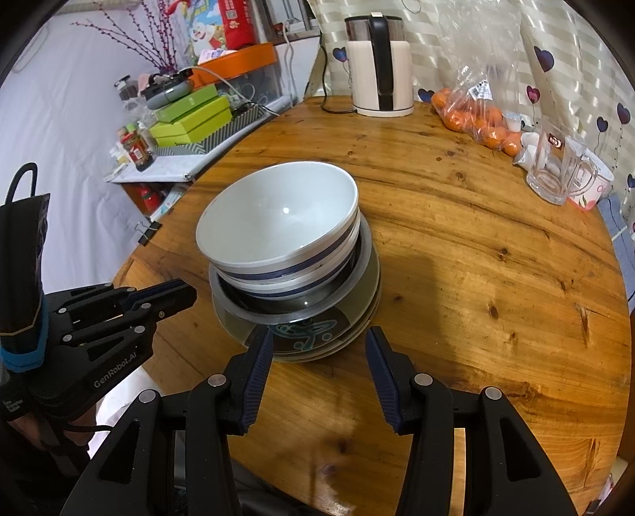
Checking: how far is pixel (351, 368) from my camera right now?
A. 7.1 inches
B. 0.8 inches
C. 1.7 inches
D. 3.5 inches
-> A
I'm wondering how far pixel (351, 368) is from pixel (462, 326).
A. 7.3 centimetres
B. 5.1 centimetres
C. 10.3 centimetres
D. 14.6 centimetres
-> C
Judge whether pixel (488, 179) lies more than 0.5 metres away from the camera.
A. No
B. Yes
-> A
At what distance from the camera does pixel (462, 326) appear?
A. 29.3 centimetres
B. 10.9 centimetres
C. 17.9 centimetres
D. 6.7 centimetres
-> C
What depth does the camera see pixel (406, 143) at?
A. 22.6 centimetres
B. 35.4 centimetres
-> B
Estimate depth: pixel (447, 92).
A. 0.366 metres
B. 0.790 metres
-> A
